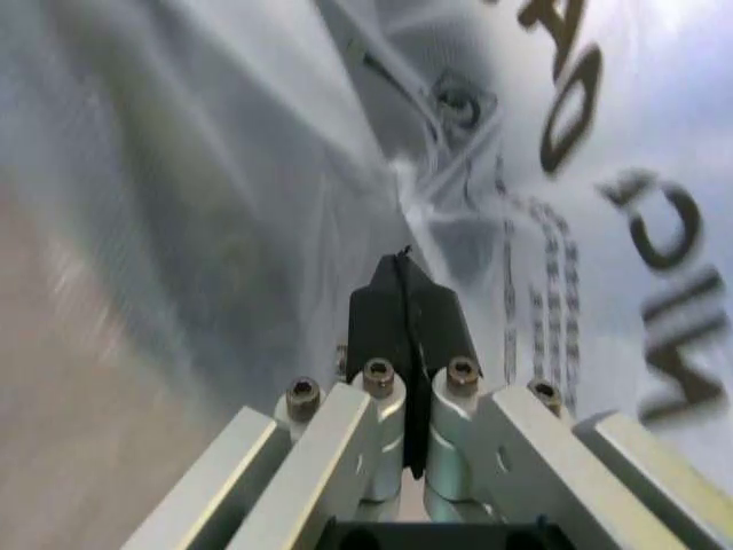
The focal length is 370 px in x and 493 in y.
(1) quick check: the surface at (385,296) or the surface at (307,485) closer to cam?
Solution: That's the surface at (307,485).
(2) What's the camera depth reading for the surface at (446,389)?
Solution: It's about 8.8 cm away.
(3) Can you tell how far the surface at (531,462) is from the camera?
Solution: That's 6.6 cm.
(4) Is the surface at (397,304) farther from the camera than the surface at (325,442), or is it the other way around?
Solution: The surface at (397,304), it's more distant.
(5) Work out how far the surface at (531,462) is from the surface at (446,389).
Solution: Close to 2.5 cm.
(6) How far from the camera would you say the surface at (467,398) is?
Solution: I'd estimate 8.7 cm.
